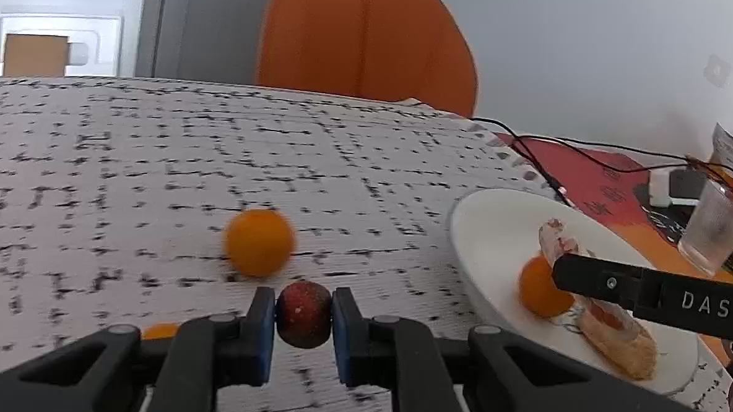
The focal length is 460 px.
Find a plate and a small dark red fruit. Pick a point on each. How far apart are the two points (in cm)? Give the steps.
Plate: pixel (489, 221), depth ≈ 30.7 cm
Small dark red fruit: pixel (303, 313), depth ≈ 12.8 cm
Difference in the image plane ≈ 13.1 cm
Depth difference = 30.7 − 12.8 = 17.9 cm
Total distance = √(difference in the image plane² + depth difference²) = √(13.1² + 17.9²) = 22.2 cm
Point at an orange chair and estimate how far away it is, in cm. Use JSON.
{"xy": [362, 32], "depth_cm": 80.8}
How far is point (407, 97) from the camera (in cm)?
86.2
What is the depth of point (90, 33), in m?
1.422
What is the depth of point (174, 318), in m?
0.207
